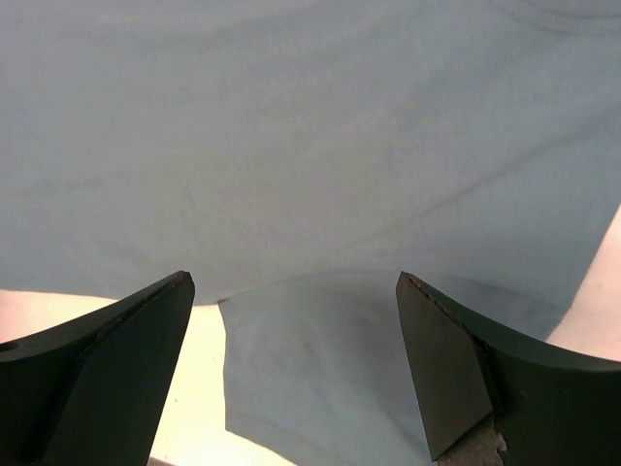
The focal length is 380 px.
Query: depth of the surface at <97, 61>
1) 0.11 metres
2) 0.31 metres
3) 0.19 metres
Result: 2
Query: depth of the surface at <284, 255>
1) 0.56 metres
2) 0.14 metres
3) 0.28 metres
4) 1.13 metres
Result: 3
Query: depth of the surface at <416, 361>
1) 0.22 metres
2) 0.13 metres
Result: 2
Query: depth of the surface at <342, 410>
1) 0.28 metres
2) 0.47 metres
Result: 1
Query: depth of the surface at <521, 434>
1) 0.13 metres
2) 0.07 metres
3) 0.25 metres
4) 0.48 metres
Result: 2
